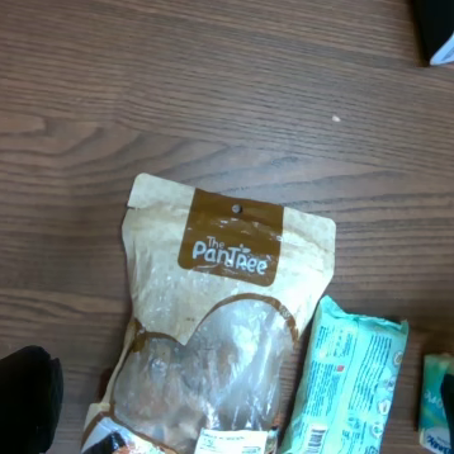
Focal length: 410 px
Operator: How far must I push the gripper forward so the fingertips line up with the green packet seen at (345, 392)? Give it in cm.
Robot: around 15.1 cm
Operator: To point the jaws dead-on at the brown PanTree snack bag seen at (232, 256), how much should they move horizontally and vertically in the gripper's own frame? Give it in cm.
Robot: 1.4 cm left, 7.3 cm down
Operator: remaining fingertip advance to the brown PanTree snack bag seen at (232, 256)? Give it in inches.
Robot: around 7.0 in
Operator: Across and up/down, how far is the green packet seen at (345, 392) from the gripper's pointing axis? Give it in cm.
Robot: 7.0 cm right, 17.5 cm down
